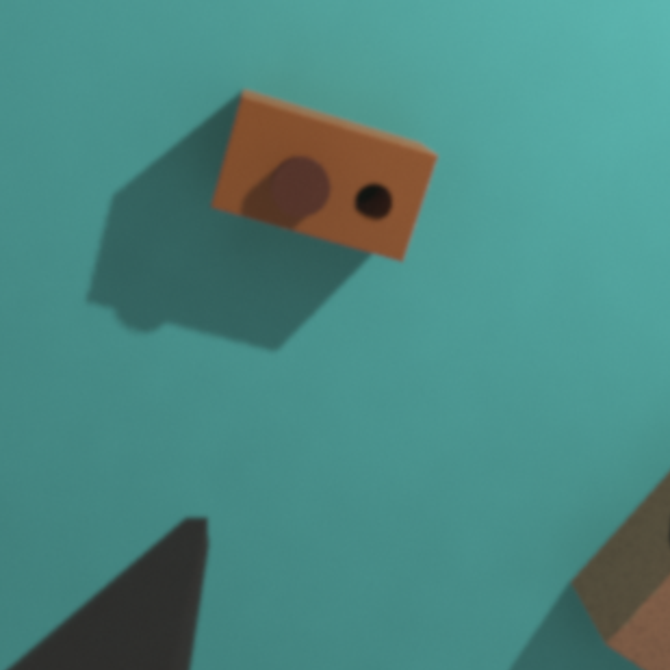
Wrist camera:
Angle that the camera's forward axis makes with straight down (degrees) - 20 deg
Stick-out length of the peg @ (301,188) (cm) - 0.8 cm
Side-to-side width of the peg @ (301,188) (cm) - 2.1 cm
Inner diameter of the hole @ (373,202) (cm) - 1.4 cm
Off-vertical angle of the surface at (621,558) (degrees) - 0 deg
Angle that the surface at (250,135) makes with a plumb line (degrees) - 90 deg
